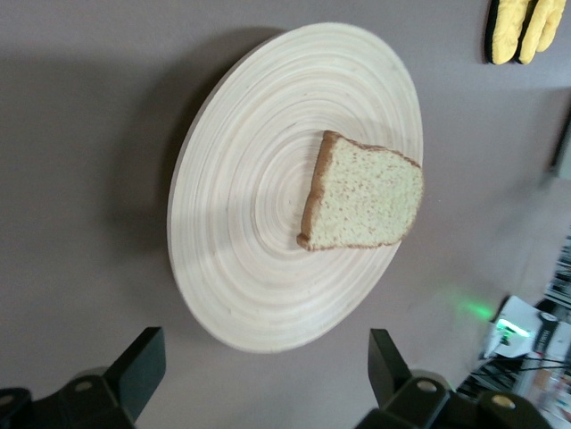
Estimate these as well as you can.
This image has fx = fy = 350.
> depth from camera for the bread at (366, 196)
36.0 centimetres.
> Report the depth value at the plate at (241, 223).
29.7 centimetres from the camera.
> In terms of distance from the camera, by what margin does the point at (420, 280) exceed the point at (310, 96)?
My estimate is 32.2 centimetres.
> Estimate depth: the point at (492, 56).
The point at (492, 56) sits about 50.5 centimetres away.
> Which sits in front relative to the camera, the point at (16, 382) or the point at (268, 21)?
Should be the point at (16, 382).
